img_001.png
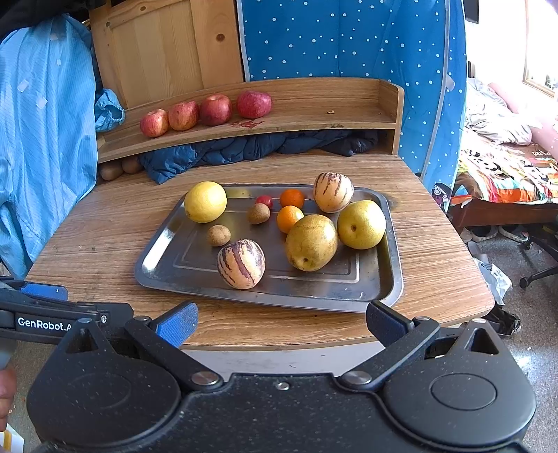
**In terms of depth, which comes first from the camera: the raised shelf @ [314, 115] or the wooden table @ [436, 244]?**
the wooden table

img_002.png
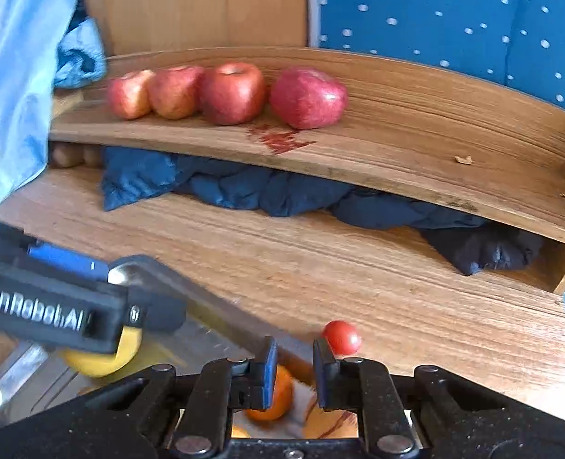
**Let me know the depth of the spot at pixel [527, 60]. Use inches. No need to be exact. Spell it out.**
nine inches

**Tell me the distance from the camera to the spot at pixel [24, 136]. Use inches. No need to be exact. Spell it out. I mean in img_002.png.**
fifteen inches

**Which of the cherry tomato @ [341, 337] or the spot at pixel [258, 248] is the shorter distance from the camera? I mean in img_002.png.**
the cherry tomato @ [341, 337]

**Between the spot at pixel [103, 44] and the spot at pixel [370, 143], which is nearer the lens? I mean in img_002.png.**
the spot at pixel [370, 143]

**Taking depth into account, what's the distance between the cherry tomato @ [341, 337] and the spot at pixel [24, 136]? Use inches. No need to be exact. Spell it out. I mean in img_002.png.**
nineteen inches

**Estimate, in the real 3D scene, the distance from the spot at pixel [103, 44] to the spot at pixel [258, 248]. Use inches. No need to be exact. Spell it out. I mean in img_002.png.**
sixteen inches

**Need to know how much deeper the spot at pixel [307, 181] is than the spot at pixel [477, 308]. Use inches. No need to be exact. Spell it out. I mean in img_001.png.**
eight inches

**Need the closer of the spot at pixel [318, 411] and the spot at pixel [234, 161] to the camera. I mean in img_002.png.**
the spot at pixel [318, 411]

